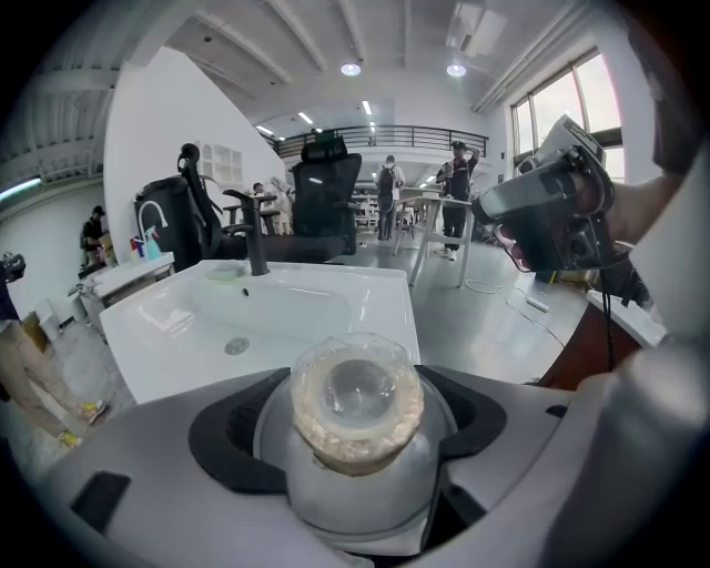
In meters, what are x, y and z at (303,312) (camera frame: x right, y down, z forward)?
(-0.086, 0.047, 0.281)

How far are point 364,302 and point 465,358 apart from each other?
0.800 m

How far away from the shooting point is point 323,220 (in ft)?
3.653

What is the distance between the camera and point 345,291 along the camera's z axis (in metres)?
0.320

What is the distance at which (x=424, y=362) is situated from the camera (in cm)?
74.8

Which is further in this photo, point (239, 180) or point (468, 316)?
point (239, 180)

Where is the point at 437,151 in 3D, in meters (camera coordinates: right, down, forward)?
(2.706, -4.317, 4.197)

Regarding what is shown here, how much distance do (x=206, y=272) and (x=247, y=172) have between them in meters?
3.578

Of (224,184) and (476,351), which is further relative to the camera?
(224,184)

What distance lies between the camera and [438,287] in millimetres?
1485

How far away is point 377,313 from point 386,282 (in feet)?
0.343

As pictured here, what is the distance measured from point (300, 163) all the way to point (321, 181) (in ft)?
0.874

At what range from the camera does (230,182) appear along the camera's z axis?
230.0 cm

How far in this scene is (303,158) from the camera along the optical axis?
103.2 cm

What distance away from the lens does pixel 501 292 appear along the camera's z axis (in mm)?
1337

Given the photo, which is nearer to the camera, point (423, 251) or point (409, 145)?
point (423, 251)

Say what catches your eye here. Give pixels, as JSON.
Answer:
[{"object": "bottle", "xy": [356, 399]}]

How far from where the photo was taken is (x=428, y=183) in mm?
4745
